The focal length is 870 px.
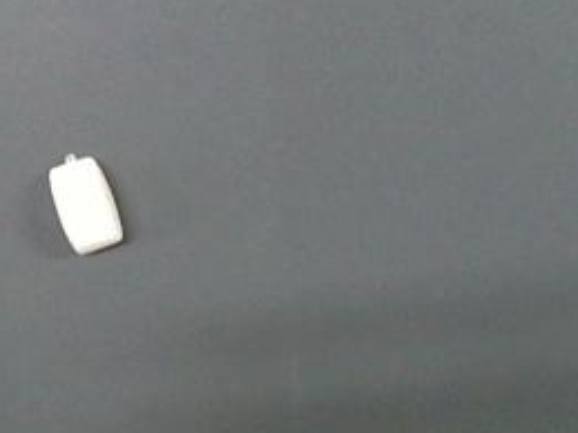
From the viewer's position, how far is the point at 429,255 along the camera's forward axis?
64.9 centimetres

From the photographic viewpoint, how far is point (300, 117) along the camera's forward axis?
620mm

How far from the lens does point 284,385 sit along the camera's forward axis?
2.111ft

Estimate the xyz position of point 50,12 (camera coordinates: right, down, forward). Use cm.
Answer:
(-16.4, -14.1, 58.2)

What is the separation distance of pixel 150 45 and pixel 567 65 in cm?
29.1

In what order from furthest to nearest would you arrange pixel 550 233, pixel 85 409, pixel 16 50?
pixel 550 233 > pixel 85 409 > pixel 16 50

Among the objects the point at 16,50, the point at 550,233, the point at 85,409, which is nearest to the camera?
the point at 16,50

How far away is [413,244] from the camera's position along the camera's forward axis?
646 millimetres

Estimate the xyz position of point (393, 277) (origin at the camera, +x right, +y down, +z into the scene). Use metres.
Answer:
(0.073, 0.045, 0.647)

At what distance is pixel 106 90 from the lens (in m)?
0.59

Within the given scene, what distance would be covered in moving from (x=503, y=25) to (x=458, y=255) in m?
0.16

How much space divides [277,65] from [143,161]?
0.11 meters

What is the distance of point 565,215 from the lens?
26.09 inches

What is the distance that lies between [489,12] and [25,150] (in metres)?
0.34

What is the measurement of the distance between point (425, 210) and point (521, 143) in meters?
0.08

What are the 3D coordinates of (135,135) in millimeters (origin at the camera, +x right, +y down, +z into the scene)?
(-109, -57, 602)

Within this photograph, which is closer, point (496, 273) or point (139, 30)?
point (139, 30)

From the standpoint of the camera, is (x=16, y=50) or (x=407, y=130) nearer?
(x=16, y=50)

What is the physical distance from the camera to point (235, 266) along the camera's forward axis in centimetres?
62.6

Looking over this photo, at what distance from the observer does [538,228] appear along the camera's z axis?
66.1cm

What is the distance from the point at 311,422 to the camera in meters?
0.65

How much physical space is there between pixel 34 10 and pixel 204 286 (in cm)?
22.8
